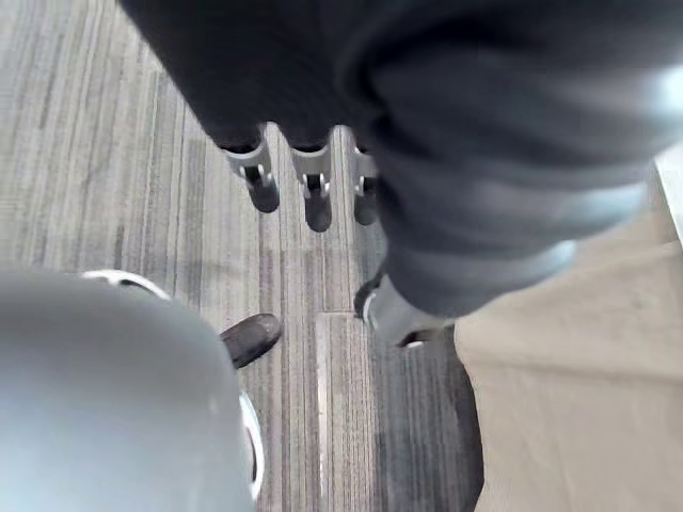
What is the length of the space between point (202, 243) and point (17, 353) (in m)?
0.481

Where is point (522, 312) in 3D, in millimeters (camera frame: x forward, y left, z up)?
(359, -194, -50)

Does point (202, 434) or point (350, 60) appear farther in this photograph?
point (202, 434)

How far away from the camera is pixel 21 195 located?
0.491m

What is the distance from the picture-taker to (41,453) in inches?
3.48

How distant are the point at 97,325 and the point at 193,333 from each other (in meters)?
0.040

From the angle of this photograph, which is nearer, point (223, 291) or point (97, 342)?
point (97, 342)

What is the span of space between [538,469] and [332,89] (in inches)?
16.62

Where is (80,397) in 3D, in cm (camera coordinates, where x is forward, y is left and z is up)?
(10.2, 8.5, -4.1)

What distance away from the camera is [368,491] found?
1.786 feet

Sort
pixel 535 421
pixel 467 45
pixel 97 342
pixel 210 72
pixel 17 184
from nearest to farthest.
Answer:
pixel 467 45, pixel 210 72, pixel 97 342, pixel 535 421, pixel 17 184

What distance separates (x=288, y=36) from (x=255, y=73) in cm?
1.6

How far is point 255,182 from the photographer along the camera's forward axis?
152 mm

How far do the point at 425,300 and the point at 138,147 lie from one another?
0.646 metres

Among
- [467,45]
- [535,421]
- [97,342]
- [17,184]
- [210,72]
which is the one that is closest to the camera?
[467,45]

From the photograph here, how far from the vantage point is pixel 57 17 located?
563 mm

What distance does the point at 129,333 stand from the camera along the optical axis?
125 mm

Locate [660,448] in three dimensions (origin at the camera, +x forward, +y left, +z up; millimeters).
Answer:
(238, -235, -137)

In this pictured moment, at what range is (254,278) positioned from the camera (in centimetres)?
56.5

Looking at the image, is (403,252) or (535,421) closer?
(403,252)

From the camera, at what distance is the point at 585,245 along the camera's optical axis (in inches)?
11.59

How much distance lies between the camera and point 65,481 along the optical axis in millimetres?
88

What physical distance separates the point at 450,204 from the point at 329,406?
56.0 cm
